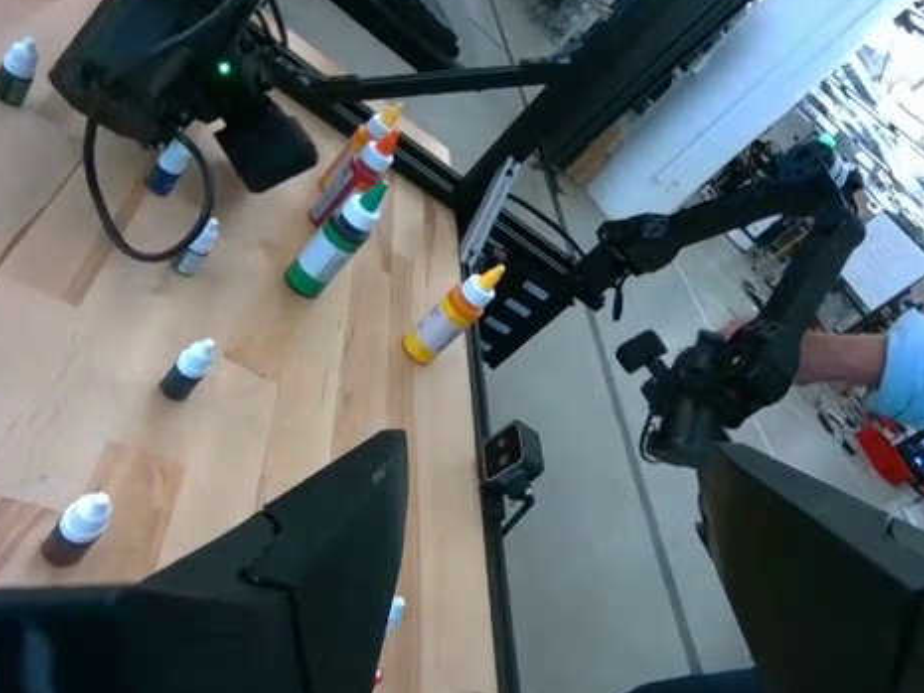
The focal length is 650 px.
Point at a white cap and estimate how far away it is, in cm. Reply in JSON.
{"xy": [84, 521], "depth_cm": 27.6}
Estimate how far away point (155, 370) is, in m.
0.38
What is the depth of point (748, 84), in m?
3.38
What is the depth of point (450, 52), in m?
1.05
